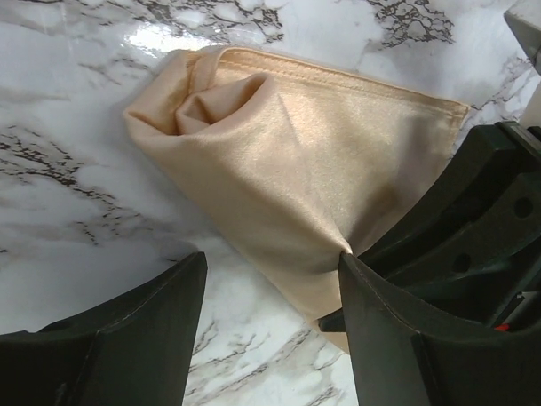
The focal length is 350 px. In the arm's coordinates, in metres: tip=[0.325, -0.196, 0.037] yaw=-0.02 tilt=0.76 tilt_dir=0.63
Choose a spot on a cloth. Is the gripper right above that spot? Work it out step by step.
Cloth: pixel (300, 200)
Where the gripper would land: (266, 257)
Gap right in the image ≈ 0.007 m
Gap up in the image ≈ 0.030 m
Image right, in the arm's axes = (cos(yaw), sin(yaw)) = (cos(-0.02), sin(-0.02)) = (1.000, -0.020)
Image up, in the arm's axes = (-sin(yaw), cos(yaw)) = (0.020, 1.000)
Move = gap right × image right + gap up × image up = 0.007 × (1.000, -0.020) + 0.030 × (0.020, 1.000) = (0.008, 0.030) m
New position = tip + move = (0.325, -0.196) + (0.008, 0.030) = (0.333, -0.166) m
Distance to move = √(0.008² + 0.030²) = 0.031 m
Lined up (within 0.02 m)? 0.031 ≥ 0.02, so no
